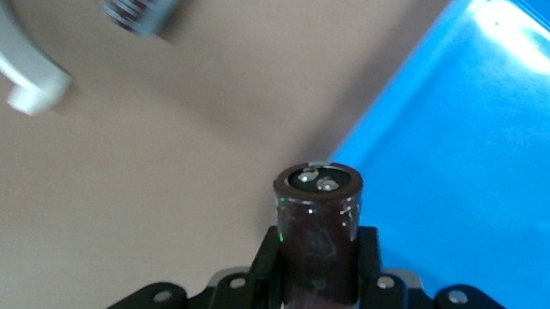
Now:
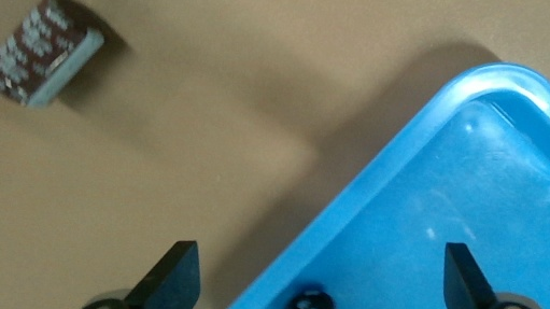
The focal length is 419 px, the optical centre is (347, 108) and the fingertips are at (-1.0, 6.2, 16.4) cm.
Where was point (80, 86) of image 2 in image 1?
[174, 18]
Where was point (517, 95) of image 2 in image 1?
out of view
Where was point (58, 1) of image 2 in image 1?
out of view
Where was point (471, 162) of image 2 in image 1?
[495, 52]
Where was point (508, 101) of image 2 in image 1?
out of view
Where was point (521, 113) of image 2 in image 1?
out of view
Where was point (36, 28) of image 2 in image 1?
out of view
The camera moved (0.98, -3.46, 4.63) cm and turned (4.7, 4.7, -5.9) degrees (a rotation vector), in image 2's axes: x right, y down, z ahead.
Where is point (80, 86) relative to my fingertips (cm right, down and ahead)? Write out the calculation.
Match in image 1: (174, 18)
Lens distortion: small
Without the rotation = (174, 18) rotated by (-4.7, -4.7, 5.9) degrees = (144, 31)
Shift in x = 144 - 80 = 64 px
Pixels from centre = 144 - 347 = -203 px
Depth = (focal length * move right - pixels from centre * move ahead) / shift = (419 * 0.98 - (-203) * 4.63) / 64 = (410.62 - (-939.89)) / 64 = 1350.51 / 64 = 21.1 cm
Right of the camera: about -13.6 cm
Down from the camera: about -1.1 cm
From the fingertips = (right, down, depth) - fingertips = (-13.6, -1.1, 21.1) - (-1.0, 6.2, 16.4) = (-12.6, -7.3, 4.7) cm
Between the fingers? no
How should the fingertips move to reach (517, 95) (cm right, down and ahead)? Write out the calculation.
Match in image 1: out of view, so can't triangulate
Depth by eye: about 19.2 cm
Right of the camera = (x - centre x) * depth / focal length = (517 - 347) * 19.2 / 419 = 7.8 cm
Down from the camera = (y - centre y) * depth / focal length = (95 - 108) * 19.2 / 419 = -0.6 cm
From the fingertips = (right, down, depth) - fingertips = (7.8, -0.6, 19.2) - (-1.0, 6.2, 16.4) = (8.8, -6.8, 2.8) cm
Between the fingers? no
